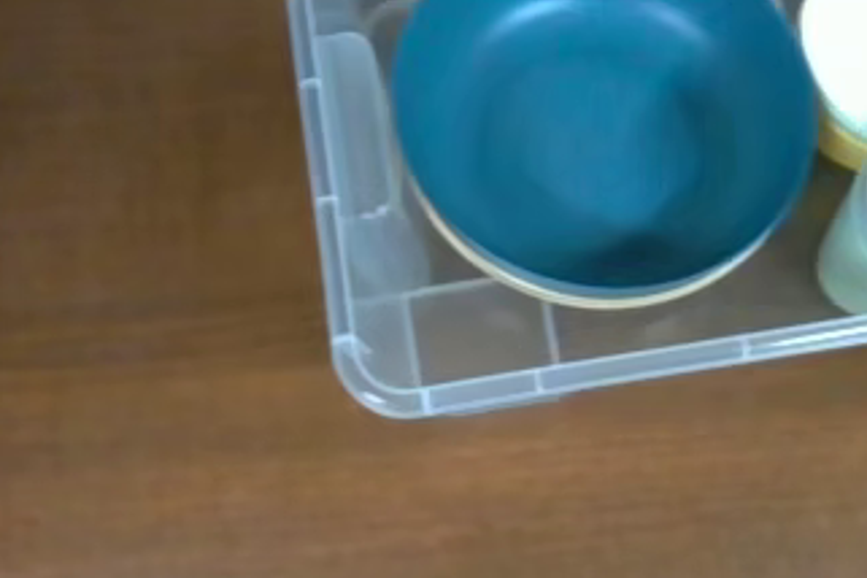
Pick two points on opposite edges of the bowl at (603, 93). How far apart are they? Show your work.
Actual size ≈ 20.0 cm
Edge pixels: (412, 174), (797, 46)
Size in pixels = √((797 - 412)² + (174 - 46)²) = 406 px
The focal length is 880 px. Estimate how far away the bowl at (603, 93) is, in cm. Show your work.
Distance = focal length × actual size / size in pixels = 880 × 20.0 / 406 = 43.3 cm
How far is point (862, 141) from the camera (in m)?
0.434
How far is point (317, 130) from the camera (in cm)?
34.7
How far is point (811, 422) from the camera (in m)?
0.468
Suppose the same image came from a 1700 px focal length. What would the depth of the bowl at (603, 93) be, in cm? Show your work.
Distance = focal length × actual size / size in pixels = 1700 × 20.0 / 406 = 83.7 cm
